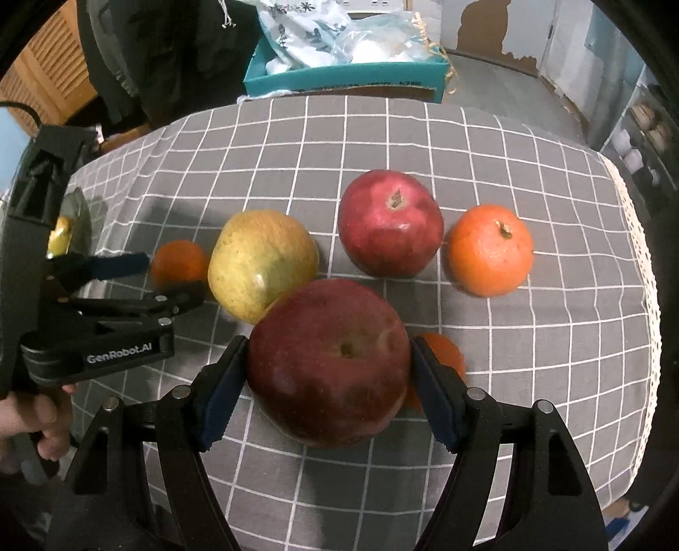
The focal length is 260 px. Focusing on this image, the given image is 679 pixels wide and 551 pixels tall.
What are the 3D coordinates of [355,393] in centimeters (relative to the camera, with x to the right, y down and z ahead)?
(0.9, 3.9, 7.9)

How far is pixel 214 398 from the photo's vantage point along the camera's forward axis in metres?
0.069

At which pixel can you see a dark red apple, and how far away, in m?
(327,360), 0.083 m

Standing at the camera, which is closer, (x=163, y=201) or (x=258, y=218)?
(x=258, y=218)

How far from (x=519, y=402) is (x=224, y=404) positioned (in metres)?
0.189

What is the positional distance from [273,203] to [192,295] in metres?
0.107

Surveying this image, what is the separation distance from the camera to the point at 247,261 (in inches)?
5.17

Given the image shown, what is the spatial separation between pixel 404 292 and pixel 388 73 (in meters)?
0.374

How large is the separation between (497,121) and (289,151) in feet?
0.731

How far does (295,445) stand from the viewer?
14.1 centimetres

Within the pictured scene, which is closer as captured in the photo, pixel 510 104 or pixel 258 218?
pixel 258 218

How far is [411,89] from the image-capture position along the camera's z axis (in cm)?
35.2

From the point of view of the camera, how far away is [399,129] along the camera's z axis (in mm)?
217

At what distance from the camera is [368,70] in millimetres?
322

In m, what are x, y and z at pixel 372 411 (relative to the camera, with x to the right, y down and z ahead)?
(0.015, 0.047, 0.080)

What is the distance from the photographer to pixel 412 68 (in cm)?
31.4

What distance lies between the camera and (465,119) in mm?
205

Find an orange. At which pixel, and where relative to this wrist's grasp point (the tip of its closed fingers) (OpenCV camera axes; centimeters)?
(490,250), offset (9.4, -5.0, 0.3)

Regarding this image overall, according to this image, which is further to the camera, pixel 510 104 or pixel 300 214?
pixel 510 104

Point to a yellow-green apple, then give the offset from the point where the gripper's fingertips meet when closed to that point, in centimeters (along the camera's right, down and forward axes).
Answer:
[261,263], offset (-3.5, -4.2, 0.2)
